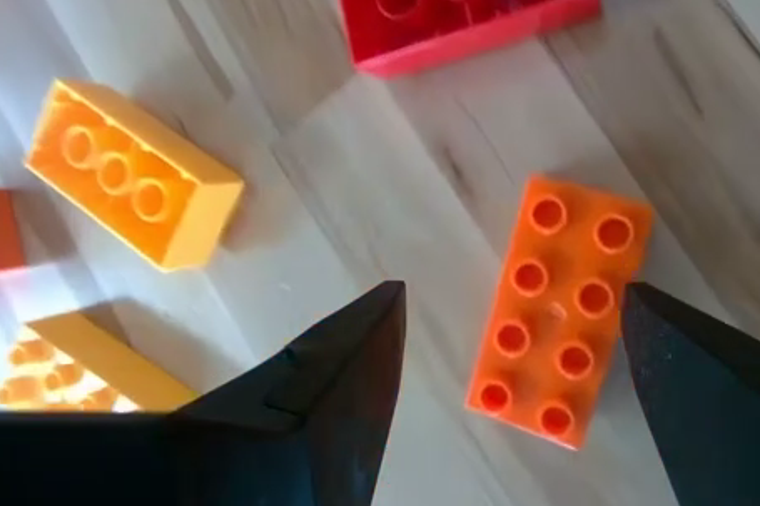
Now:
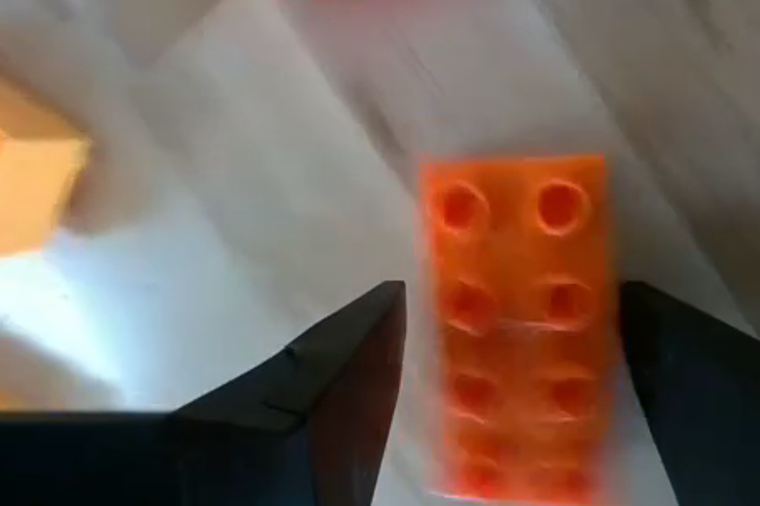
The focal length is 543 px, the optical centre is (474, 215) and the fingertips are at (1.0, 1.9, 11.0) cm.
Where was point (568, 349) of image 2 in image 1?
[596, 332]
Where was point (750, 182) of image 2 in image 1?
[728, 214]
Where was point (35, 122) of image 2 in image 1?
[213, 171]
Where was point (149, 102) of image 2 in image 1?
[288, 156]
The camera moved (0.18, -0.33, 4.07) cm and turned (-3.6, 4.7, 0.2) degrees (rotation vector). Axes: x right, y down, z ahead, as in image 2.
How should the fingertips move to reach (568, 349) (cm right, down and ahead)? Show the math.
In image 1: (596, 332)
Lens distortion: small
Without the rotation = (596, 332) rotated by (3.6, -4.7, -0.2) degrees = (549, 295)
Shift in y = 295 − 349 = -54 px
Pixels from centre = 295 − 215 = 80 px
Depth = (focal length × move down − pixels from centre × move ahead) ÷ shift = (543 × (-0.33) − 80 × 4.07) ÷ (-54) = (-179.19 − 325.6) ÷ (-54) = -504.79 ÷ (-54) = 9.3 cm
Right of the camera = (x − centre x) × depth ÷ focal length = (568 − 474) × 9.3 ÷ 543 = 1.6 cm
Down from the camera = (y − centre y) × depth ÷ focal length = (349 − 215) × 9.3 ÷ 543 = 2.3 cm
Offset = (right, down, depth) − fingertips = (1.6, 2.3, 9.3) − (1.0, 1.9, 11.0) = (0.6, 0.4, -1.7) cm
Would closing now pinch that exact spot? yes
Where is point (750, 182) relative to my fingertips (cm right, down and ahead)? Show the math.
In image 1: (728, 214)
Lens distortion: small
Without the rotation = (728, 214) rotated by (3.6, -4.7, -0.2) degrees = (676, 180)
Shift in x = 676 − 750 = -74 px
Pixels from centre = 676 − 474 = 202 px
Depth = (focal length × move right − pixels from centre × move ahead) ÷ shift = (543 × 0.18 − 202 × 4.07) ÷ (-74) = (97.74 − 822.14) ÷ (-74) = -724.4 ÷ (-74) = 9.8 cm
Right of the camera = (x − centre x) × depth ÷ focal length = (750 − 474) × 9.8 ÷ 543 = 5.0 cm
Down from the camera = (y − centre y) × depth ÷ focal length = (182 − 215) × 9.8 ÷ 543 = -0.6 cm
Offset = (right, down, depth) − fingertips = (5.0, -0.6, 9.8) − (1.0, 1.9, 11.0) = (4.0, -2.5, -1.2) cm
Would closing now pinch that exact spot? no
